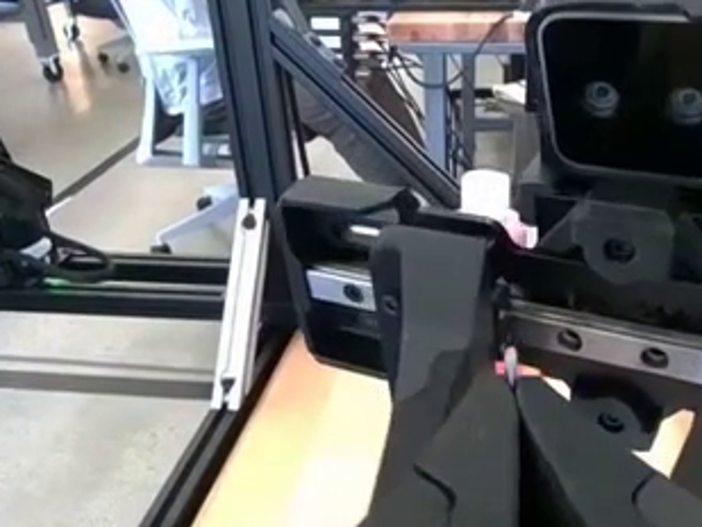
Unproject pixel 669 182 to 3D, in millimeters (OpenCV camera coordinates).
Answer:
(69, -17, 152)

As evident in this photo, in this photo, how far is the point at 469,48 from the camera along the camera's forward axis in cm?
165.8

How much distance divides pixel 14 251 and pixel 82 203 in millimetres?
2498

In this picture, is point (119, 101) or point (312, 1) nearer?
point (312, 1)

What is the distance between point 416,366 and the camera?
15.6 centimetres

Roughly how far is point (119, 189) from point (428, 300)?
3.097 m

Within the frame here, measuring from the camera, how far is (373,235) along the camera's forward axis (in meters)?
0.189

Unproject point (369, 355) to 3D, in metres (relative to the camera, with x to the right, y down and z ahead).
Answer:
(0.006, 0.026, 0.213)

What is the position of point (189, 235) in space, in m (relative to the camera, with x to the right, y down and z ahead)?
(-0.552, -0.098, 2.686)

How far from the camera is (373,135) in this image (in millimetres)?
509

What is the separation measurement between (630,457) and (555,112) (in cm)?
9.8

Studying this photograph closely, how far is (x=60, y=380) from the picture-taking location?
1.990m

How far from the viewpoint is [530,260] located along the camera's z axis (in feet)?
0.570

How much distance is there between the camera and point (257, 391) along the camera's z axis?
0.527 metres

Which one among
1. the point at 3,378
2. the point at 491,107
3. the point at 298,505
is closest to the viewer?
the point at 298,505

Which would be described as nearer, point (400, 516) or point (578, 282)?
point (400, 516)

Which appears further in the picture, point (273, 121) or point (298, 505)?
point (273, 121)

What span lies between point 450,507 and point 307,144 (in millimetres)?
544

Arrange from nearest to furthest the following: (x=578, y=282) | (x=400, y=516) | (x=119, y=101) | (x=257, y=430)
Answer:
1. (x=400, y=516)
2. (x=578, y=282)
3. (x=257, y=430)
4. (x=119, y=101)

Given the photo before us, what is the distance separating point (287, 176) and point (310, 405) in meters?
0.163

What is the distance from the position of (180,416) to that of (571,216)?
1.740m

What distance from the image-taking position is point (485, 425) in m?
0.085

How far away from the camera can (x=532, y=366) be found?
181 millimetres
